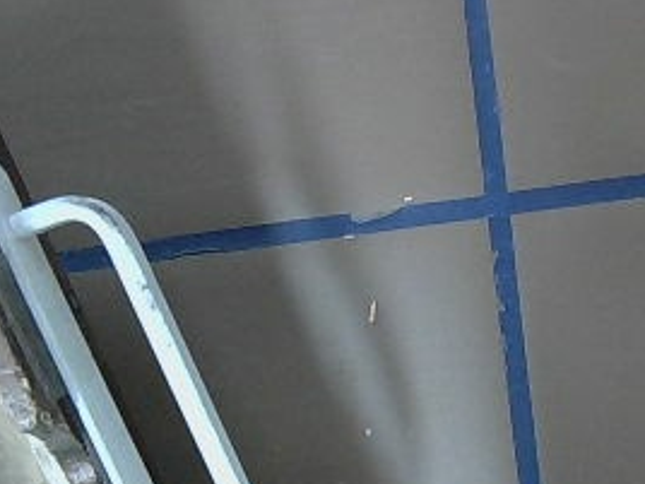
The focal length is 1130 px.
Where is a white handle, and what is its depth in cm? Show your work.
Position in the image: (18, 225)
Endpoints: (101, 460), (212, 408)
Size in the image = sqrt((212 - 101)**2 + (460 - 408)**2) = 123 px
Physical size ~ 3.6 cm
Depth = focal length * physical size / size in the image = 1130 * 3.6 / 123 = 33.1 cm
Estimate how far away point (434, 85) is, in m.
0.473
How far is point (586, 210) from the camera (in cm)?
48.2
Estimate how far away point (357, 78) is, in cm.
47.3
